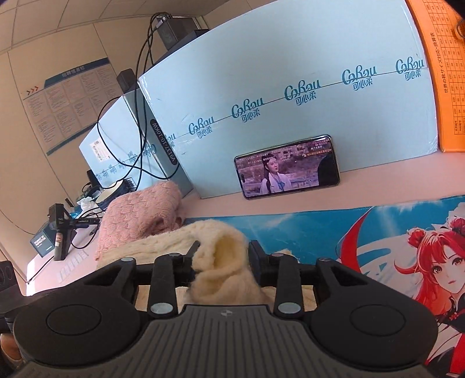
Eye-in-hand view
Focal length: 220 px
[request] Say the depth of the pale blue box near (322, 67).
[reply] 233 millimeters
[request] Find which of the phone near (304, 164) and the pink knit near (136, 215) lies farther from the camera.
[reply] the pink knit
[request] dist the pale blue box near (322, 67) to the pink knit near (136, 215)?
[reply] 377 millimeters
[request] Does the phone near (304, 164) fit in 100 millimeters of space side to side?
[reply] yes
